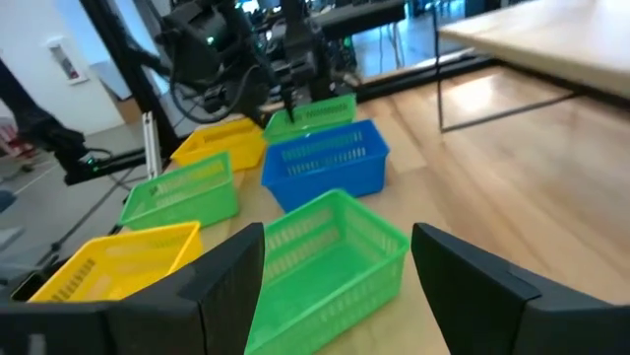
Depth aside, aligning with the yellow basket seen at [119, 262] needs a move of 237 mm left and 166 mm down.
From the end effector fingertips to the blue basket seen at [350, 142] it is 348 mm.
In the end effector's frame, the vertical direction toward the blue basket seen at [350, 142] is down.
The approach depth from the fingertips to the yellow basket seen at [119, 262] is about 219 mm.
